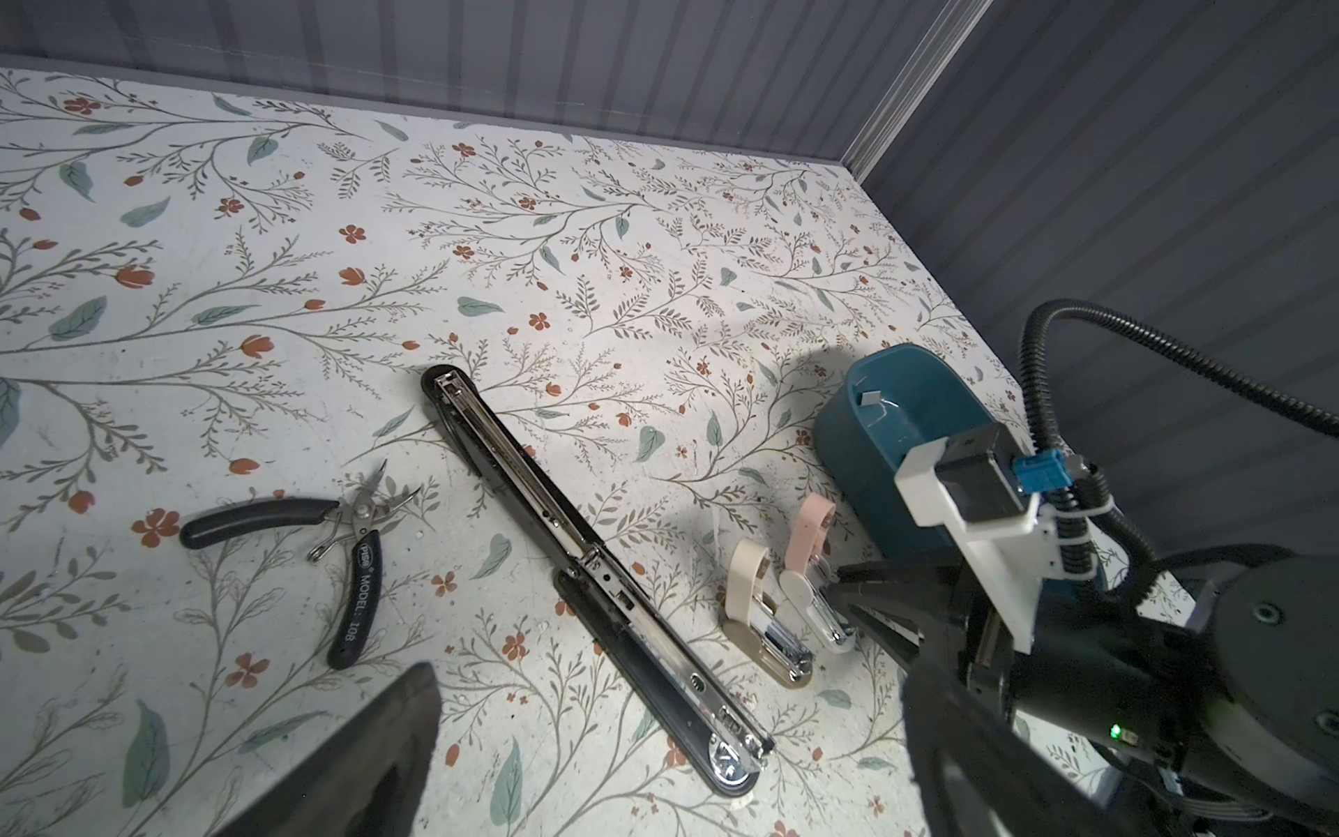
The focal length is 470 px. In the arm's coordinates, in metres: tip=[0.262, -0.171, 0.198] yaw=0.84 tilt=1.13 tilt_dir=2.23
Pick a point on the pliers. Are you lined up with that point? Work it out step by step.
Pliers: pixel (234, 521)
Where the gripper would land if lowered vertically: (534, 749)
Offset right in the picture ≈ -0.156 m
Offset up in the picture ≈ 0.082 m
Picture right, in the arm's axes = (cos(yaw), sin(yaw)) = (cos(0.84), sin(0.84)) = (0.667, 0.745)
Picture up, in the arm's axes = (-sin(yaw), cos(yaw)) = (-0.745, 0.667)
Move = offset right × picture right + offset up × picture up = -0.156 × (0.667, 0.745) + 0.082 × (-0.745, 0.667) = (-0.165, -0.062) m
Target = tip + move = (0.262, -0.171) + (-0.165, -0.062) = (0.097, -0.233) m
Distance to move = √((-0.165)² + (-0.062)²) = 0.176 m
Lined up (within 0.02 m)? 0.176 ≥ 0.02, so no
